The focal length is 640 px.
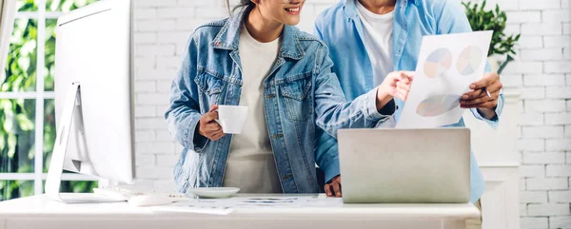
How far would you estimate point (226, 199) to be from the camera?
154cm

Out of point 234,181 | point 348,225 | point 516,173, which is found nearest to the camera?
point 348,225

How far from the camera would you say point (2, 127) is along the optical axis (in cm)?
399

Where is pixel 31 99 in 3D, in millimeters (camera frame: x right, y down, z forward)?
(-1577, -95, 4004)

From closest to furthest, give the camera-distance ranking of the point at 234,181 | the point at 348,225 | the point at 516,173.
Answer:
the point at 348,225, the point at 234,181, the point at 516,173

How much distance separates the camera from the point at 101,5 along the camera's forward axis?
152 cm

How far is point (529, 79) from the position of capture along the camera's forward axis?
12.2ft

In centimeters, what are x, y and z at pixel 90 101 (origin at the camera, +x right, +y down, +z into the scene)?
(-47, -3, 154)

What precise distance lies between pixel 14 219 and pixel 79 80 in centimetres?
39

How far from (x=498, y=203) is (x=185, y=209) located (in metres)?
2.38

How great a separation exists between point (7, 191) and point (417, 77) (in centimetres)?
342

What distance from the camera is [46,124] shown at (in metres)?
3.99

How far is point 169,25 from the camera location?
382 cm

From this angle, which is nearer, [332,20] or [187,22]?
[332,20]

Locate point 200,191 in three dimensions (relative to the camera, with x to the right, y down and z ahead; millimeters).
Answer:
(-206, 187, 1558)

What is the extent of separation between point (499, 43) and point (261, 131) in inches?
86.6

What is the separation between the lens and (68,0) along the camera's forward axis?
13.3 ft

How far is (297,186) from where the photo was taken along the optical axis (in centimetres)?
183

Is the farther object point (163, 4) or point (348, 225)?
point (163, 4)

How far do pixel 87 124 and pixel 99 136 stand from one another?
0.20 feet

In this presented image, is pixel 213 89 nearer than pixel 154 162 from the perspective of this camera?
Yes

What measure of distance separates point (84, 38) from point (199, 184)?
0.56 metres

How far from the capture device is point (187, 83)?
6.20ft
